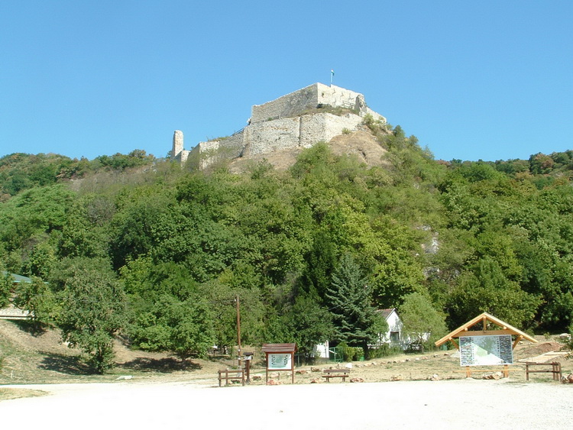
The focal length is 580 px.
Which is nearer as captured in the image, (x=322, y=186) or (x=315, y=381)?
(x=315, y=381)

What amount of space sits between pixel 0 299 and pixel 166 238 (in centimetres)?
1285

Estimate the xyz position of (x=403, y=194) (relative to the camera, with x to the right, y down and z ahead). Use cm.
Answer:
(1001, -177, 5016)

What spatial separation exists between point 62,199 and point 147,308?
33.3 m

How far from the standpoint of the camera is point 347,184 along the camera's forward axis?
51031mm

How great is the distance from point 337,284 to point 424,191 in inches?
846

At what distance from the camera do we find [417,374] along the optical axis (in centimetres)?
2323

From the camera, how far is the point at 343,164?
5331cm

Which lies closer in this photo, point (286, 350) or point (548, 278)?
point (286, 350)

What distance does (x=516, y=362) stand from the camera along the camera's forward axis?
86.5ft

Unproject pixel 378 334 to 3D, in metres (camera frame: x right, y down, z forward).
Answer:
(5.67, 7.35, 35.97)

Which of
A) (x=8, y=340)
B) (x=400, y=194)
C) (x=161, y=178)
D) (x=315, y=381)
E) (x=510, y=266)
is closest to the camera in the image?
(x=315, y=381)

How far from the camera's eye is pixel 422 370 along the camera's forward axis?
24.9 meters

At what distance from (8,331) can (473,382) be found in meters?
26.3

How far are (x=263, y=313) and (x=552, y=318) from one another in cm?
2114

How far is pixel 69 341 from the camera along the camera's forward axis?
31000 mm

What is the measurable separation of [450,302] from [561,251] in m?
12.1

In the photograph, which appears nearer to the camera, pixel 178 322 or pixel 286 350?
pixel 286 350

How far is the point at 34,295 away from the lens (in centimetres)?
3516

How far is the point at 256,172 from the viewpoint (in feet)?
181

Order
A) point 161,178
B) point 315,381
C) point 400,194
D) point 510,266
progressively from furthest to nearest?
point 161,178 > point 400,194 > point 510,266 > point 315,381

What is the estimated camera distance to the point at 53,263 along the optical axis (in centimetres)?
4712

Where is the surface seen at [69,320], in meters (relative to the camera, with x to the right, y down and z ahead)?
(-11.46, 5.56, 30.77)
